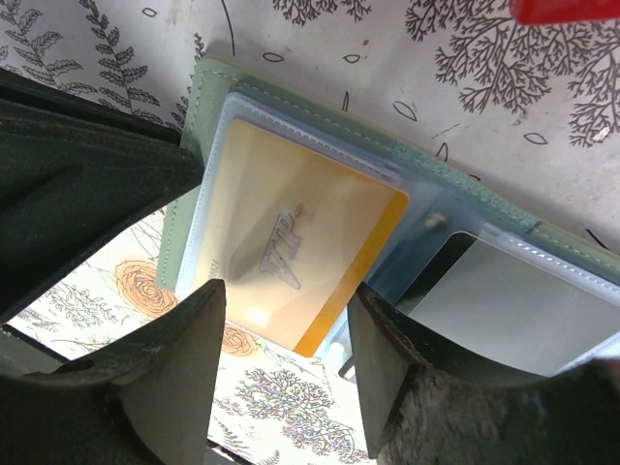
Someone meant to say 'the left one' of the yellow card @ 300,233 and the dark grey card @ 512,310, as the camera sees them, but said 'the right one' by mistake. Which did they intend, the yellow card @ 300,233 or the dark grey card @ 512,310?
(A) the yellow card (B) the dark grey card
=> A
If the robot grabbed the dark grey card @ 512,310 when it meant to grab the yellow card @ 300,233, did it err to the left or right?
(A) left (B) right
=> B
